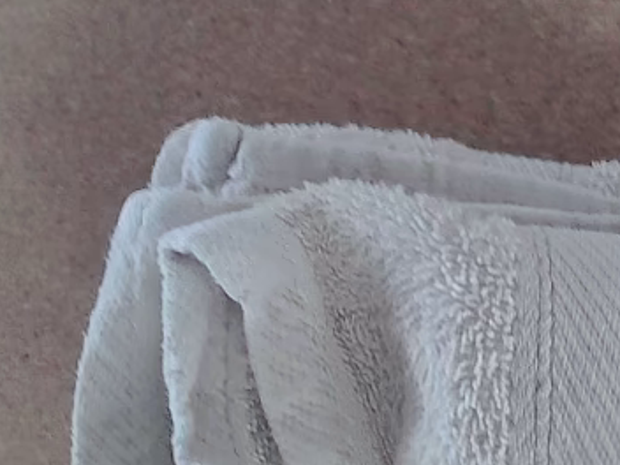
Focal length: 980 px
Give the depth of the spot at pixel (596, 203) relative to the camera. Answer in mm.
185

Which is more close to camera, the spot at pixel (252, 16) or the spot at pixel (501, 235)?
spot at pixel (501, 235)

what depth is the spot at pixel (575, 418) at
Answer in mm.
142

